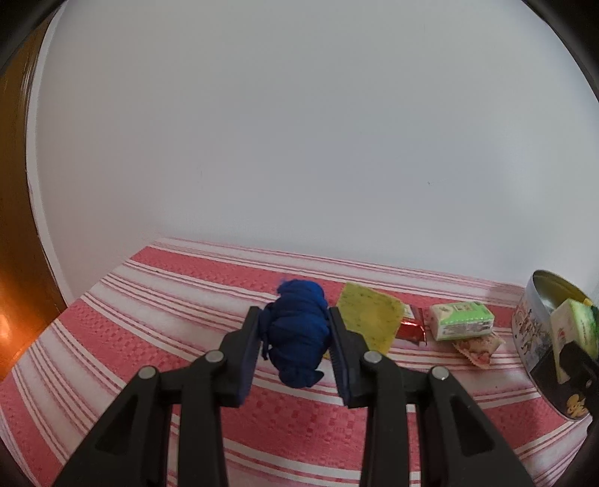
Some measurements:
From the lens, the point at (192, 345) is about 19.4 cm away.
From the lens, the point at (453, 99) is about 21.6 cm away.
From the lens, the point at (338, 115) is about 27.7 cm away.
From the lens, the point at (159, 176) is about 37.9 cm away.
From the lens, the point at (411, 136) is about 26.6 cm away.
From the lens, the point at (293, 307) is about 10.5 cm away.
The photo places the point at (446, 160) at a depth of 26.6 cm.
